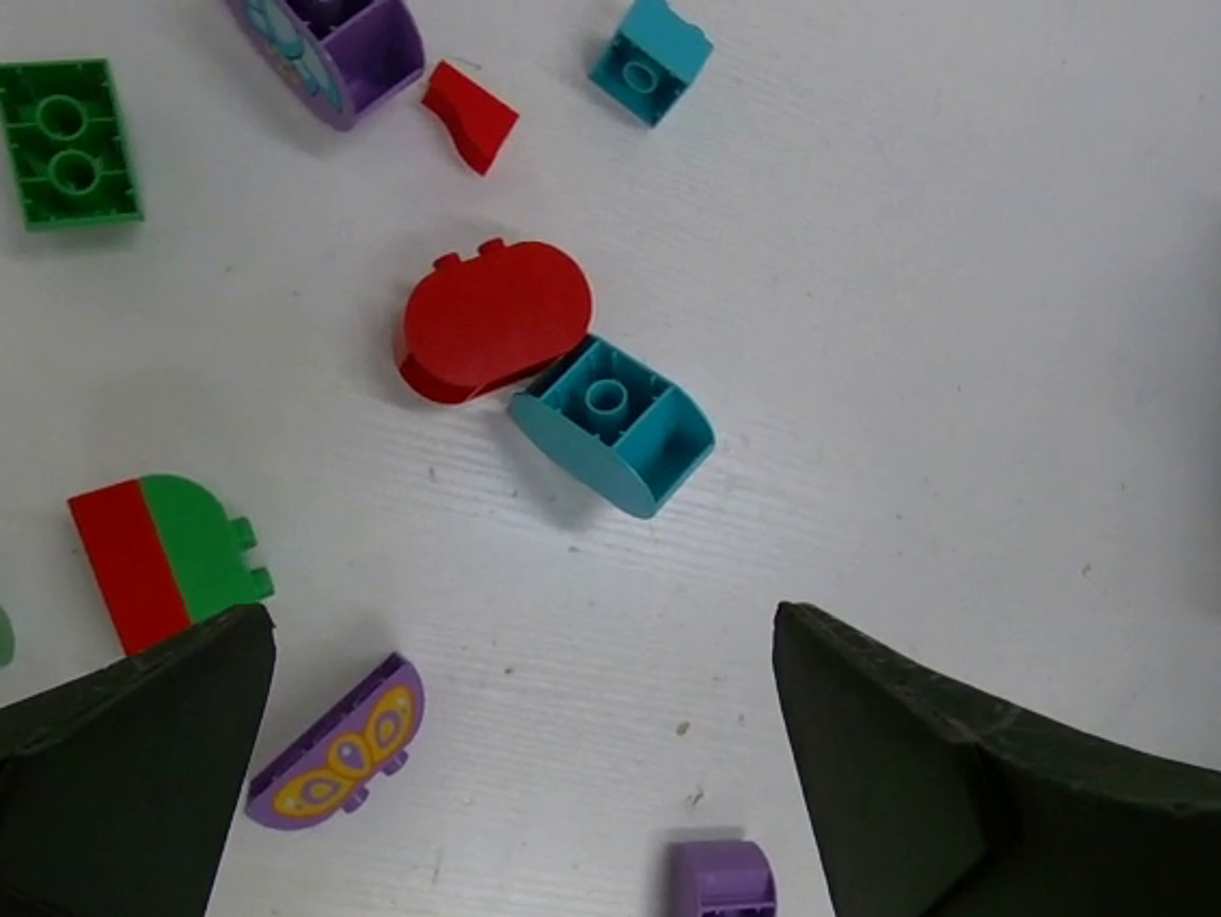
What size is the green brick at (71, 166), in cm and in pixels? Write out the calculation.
Physical span: about 4.8 cm
Edges: (49, 63), (85, 225)
Span in the image = sqrt((85 - 49)^2 + (225 - 63)^2) = 166 px
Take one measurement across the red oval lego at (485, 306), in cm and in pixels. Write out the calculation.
Physical span: about 4.0 cm
Edges: (467, 259), (514, 380)
Span in the image = sqrt((514 - 467)^2 + (380 - 259)^2) = 130 px
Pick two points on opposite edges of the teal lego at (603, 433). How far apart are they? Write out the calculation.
Physical span: about 4.4 cm
Edges: (570, 473), (655, 374)
Span in the image = sqrt((655 - 570)^2 + (473 - 374)^2) = 130 px
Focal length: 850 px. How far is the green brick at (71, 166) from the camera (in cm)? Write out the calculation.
Depth = focal length * physical span / span in the image = 850 * 4.8 / 166 = 24.6 cm
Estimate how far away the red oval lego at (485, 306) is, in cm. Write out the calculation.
Depth = focal length * physical span / span in the image = 850 * 4.0 / 130 = 26.2 cm
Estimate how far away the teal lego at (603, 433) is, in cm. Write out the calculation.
Depth = focal length * physical span / span in the image = 850 * 4.4 / 130 = 28.8 cm
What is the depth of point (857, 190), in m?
0.346
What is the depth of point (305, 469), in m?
0.278
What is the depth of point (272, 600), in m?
0.273
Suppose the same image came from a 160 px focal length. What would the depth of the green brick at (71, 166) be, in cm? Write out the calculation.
Depth = focal length * physical span / span in the image = 160 * 4.8 / 166 = 4.6 cm
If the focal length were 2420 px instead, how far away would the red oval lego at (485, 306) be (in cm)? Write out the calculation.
Depth = focal length * physical span / span in the image = 2420 * 4.0 / 130 = 74.5 cm
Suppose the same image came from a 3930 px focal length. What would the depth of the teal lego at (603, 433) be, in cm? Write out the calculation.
Depth = focal length * physical span / span in the image = 3930 * 4.4 / 130 = 133.0 cm
